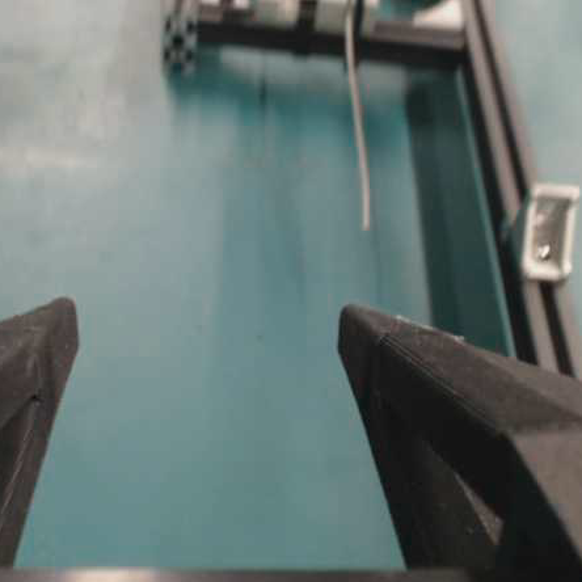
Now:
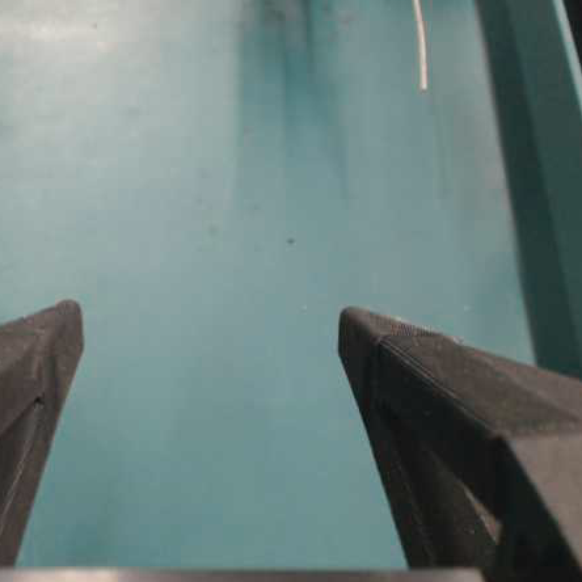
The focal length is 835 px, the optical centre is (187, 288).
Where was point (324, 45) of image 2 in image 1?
[290, 186]
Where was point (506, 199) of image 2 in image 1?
[425, 314]
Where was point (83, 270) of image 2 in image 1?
[95, 350]
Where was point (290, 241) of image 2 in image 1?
[257, 337]
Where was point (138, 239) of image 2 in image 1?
[139, 328]
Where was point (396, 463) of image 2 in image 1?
on the gripper
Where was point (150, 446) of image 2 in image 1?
[143, 486]
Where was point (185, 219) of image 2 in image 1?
[176, 315]
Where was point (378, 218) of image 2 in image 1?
[326, 323]
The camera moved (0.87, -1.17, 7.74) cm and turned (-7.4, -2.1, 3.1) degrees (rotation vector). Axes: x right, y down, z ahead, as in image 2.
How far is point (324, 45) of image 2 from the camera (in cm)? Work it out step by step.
Match in image 1: (290, 186)
Lens distortion: small
Corrected for the turn = (290, 186) rotated by (7.4, 2.1, -3.1) degrees = (315, 67)
Disparity in y = 67 - 45 = 22 px
Pixels from centre = 67 - 288 = -221 px
Depth = (focal length * move down - pixels from centre * move ahead) / disparity = (835 * (-1.17) - (-221) * 7.74) / 22 = (-976.95 - (-1710.54)) / 22 = 733.59 / 22 = 33.3 cm
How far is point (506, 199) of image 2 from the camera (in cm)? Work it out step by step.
Match in image 1: (425, 314)
Lens distortion: small
Corrected for the turn = (425, 314) rotated by (7.4, 2.1, -3.1) degrees = (458, 192)
Disparity in x = 458 - 506 = -48 px
Pixels from centre = 458 - 187 = 271 px
Depth = (focal length * move right - pixels from centre * move ahead) / disparity = (835 * 0.87 - 271 * 7.74) / (-48) = (726.45 - 2097.54) / (-48) = -1371.09 / (-48) = 28.6 cm
